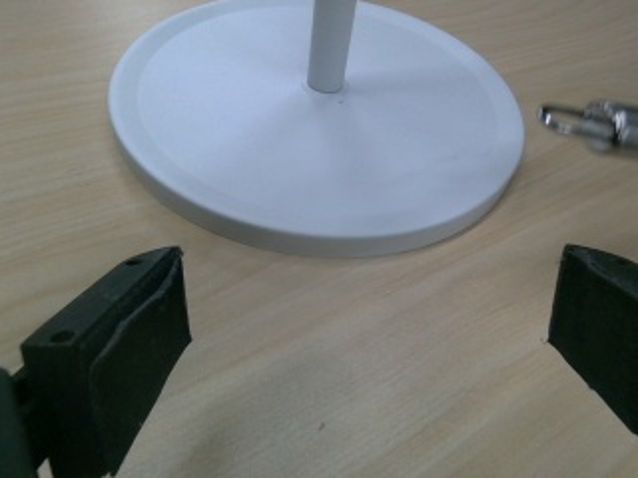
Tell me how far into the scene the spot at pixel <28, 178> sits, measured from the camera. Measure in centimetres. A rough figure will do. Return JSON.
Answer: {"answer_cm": 18}
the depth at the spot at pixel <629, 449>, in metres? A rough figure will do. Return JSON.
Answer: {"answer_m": 0.13}
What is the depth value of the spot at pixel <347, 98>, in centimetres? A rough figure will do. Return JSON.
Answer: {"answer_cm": 22}
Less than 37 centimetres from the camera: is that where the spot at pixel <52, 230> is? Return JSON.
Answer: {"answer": true}
